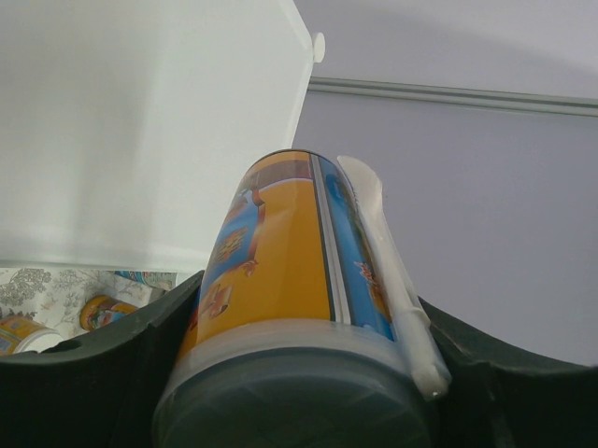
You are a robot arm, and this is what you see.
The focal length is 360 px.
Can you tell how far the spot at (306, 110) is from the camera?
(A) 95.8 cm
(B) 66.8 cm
A
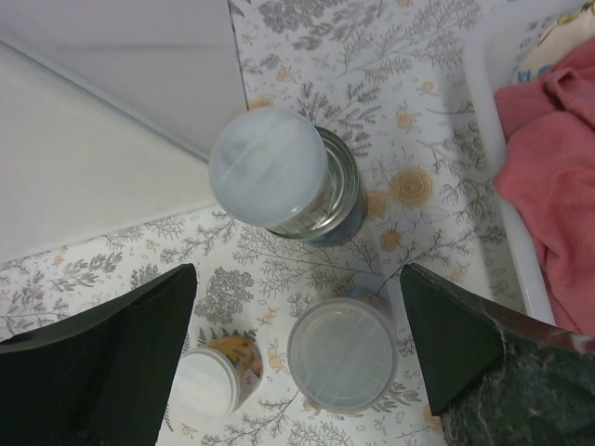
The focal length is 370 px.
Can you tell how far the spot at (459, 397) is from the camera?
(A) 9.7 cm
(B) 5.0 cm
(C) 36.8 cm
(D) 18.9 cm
A
